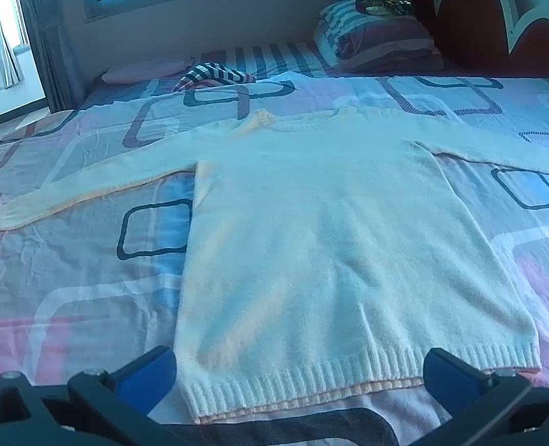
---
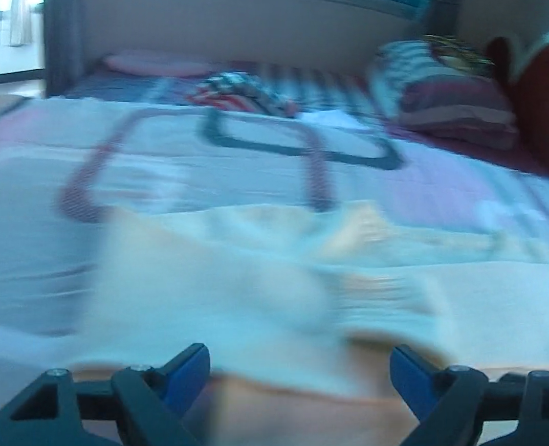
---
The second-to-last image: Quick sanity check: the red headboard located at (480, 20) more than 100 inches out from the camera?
No.
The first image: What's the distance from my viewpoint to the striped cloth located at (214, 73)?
Its depth is about 50.7 inches.
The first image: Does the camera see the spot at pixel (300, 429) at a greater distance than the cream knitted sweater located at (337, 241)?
No.
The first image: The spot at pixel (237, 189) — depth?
It's about 21.1 inches away.
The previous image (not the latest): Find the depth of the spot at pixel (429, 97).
It's roughly 30.5 inches from the lens.
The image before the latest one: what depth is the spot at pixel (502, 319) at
Looks like 13.1 inches.
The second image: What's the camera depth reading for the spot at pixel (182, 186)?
Estimated at 13.6 inches.
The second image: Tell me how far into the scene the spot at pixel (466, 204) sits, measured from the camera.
15.6 inches.
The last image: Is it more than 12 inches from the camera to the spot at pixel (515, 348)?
No.
